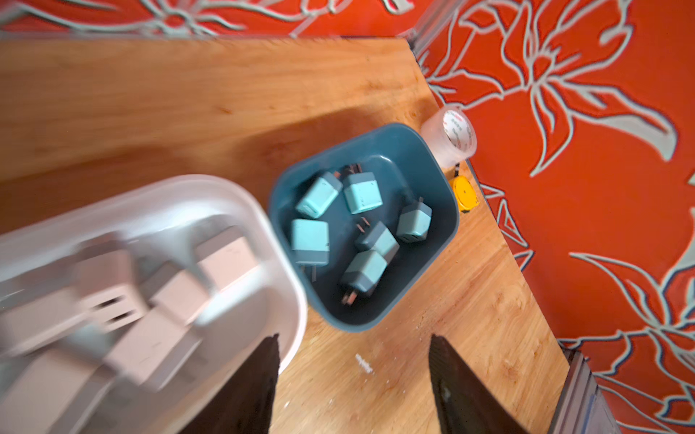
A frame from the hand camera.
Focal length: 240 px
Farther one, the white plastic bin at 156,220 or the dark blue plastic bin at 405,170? dark blue plastic bin
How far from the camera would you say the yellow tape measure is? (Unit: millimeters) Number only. 438
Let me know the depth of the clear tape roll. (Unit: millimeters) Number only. 444
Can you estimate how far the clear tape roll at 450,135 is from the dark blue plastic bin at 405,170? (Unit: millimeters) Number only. 133
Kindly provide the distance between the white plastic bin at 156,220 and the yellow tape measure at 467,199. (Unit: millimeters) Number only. 440
